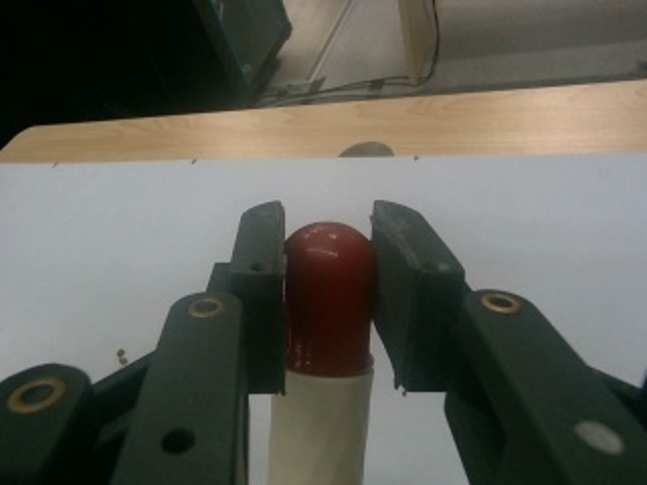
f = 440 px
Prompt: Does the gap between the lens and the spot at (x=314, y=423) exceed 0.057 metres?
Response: Yes

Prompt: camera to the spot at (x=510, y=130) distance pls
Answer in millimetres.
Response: 342 millimetres, roughly.

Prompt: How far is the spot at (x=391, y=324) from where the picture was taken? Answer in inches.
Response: 3.5 inches.

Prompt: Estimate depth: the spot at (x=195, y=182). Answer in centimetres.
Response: It's about 37.7 centimetres away.

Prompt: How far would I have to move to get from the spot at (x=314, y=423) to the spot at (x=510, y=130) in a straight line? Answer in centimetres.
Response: roughly 31.0 centimetres

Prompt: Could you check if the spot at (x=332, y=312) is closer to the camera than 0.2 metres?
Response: Yes

